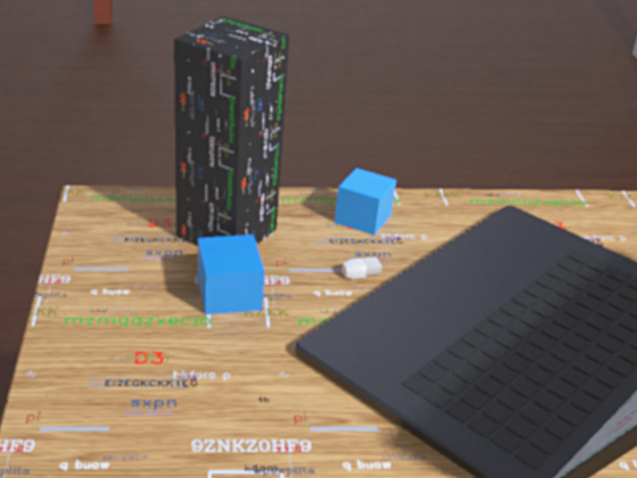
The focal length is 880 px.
Depth reading at the plug at [361, 267], in inches?
31.0in or so.
Given the spot at [556, 364] and the spot at [293, 215], return the one closer to the camera.
The spot at [556, 364] is closer to the camera.
Is the cube at [365, 201] more than 16in from where the picture was taken? True or false?
true
If you stretched a string from the block at [230, 274] straight to the laptop at [544, 351], how long would it be, in inches?
Around 10.0in.
Tell me the distance between the camera and the block at [230, 274]. In inches, please.
Estimated at 28.2in.
Work out how far the laptop at [544, 351] is from the camera's viewpoint. In inches, please.
Estimated at 28.2in.
